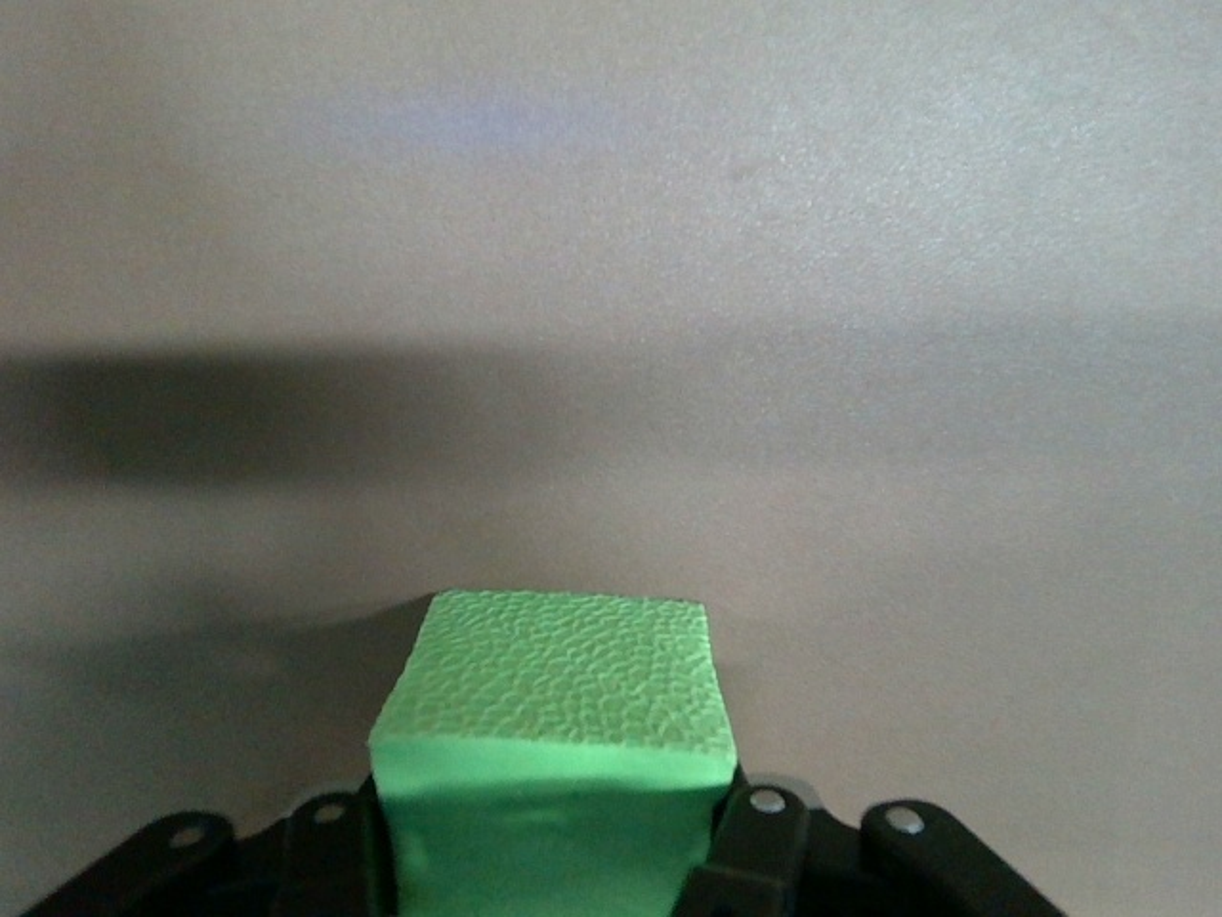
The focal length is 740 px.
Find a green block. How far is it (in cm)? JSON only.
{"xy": [554, 753], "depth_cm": 11.1}
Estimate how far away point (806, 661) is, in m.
0.17
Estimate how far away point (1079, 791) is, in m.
0.18
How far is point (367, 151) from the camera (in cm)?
14.5
